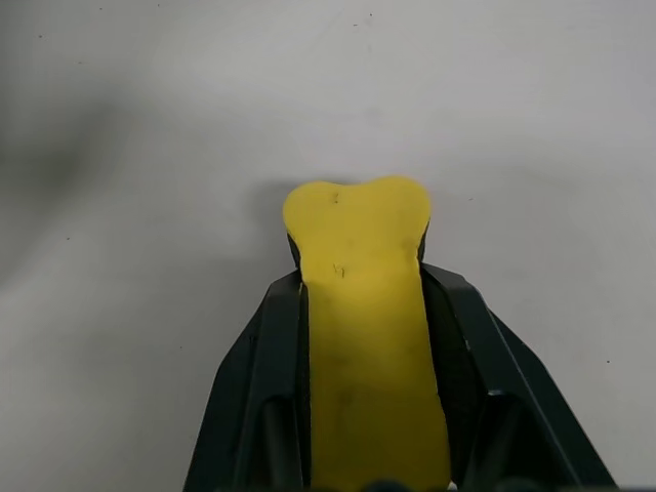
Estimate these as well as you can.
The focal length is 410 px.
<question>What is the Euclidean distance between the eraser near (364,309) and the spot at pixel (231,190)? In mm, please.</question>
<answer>59 mm</answer>
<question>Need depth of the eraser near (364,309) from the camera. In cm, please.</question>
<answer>8.5 cm</answer>
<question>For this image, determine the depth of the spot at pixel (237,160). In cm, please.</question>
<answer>12.3 cm</answer>
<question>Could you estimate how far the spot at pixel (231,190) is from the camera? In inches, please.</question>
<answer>4.7 in</answer>
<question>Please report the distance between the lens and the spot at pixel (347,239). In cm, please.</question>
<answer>9.4 cm</answer>
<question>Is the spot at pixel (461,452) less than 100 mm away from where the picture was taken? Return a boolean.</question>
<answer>True</answer>
